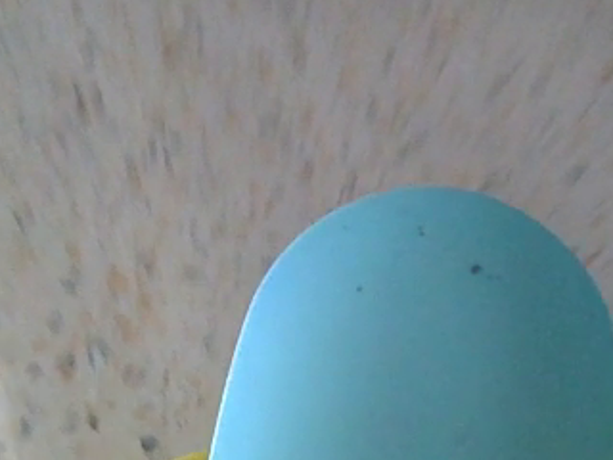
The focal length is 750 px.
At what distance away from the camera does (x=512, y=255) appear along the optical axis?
0.079m

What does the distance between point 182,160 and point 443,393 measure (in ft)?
0.296

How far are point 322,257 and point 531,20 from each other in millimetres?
99

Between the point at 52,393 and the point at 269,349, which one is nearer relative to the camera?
the point at 269,349

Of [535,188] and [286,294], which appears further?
[535,188]

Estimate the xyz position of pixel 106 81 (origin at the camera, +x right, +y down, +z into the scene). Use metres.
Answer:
(-0.040, -0.030, 0.156)

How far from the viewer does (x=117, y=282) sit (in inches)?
5.67

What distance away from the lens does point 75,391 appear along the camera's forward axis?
5.46 inches

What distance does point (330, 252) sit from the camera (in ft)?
0.268

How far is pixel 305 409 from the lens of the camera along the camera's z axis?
7.5 centimetres

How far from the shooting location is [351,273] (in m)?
0.080

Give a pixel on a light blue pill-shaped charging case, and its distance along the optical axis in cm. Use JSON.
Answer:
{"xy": [416, 399], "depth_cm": 7.4}

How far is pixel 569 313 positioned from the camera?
0.078 m

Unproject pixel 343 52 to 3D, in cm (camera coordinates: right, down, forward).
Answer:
(0.8, -3.7, 15.5)

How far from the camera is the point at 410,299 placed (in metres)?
0.077

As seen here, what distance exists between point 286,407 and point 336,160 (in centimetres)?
7.9

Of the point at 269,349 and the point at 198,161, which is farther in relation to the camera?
the point at 198,161
